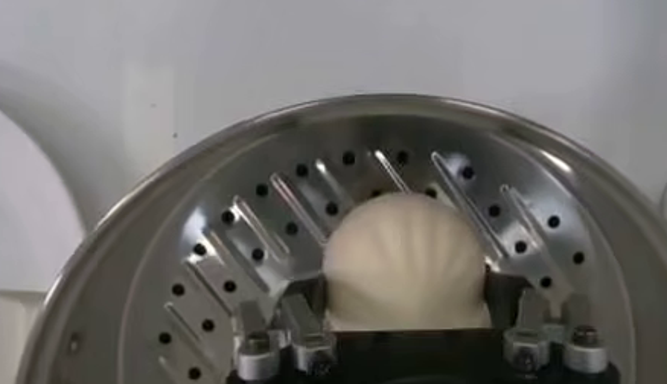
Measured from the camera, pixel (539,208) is 10 in away.
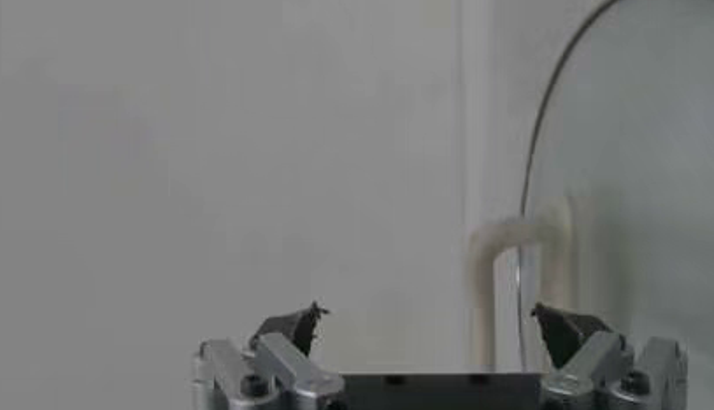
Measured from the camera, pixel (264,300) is 24 in away.
